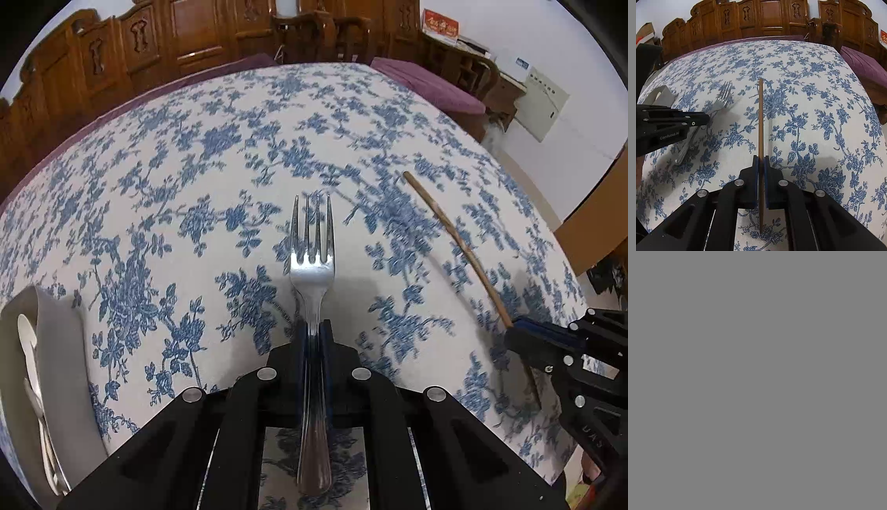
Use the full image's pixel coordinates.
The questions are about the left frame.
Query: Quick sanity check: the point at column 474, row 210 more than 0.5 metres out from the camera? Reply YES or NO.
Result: NO
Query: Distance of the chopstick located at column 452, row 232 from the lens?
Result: 0.13 metres
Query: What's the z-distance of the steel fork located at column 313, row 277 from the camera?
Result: 0.14 metres
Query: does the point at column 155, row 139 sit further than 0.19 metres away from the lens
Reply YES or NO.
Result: YES
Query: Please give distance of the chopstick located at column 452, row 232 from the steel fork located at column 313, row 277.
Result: 0.09 metres
